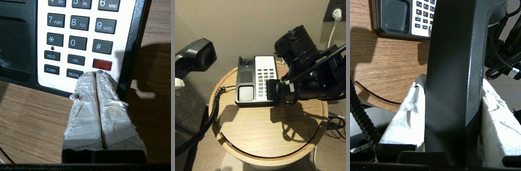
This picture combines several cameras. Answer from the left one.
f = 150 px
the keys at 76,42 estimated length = 14 mm
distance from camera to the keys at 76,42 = 116 mm
